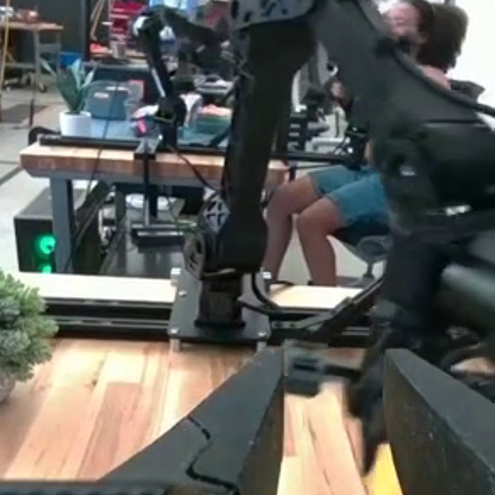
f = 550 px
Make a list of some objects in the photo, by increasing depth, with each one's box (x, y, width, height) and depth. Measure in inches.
- wooden workbench: [20, 145, 267, 39]; 65.5 in
- green potted plant: [54, 60, 40, 78]; 75.8 in
- black computer tower: [14, 184, 95, 92]; 89.2 in

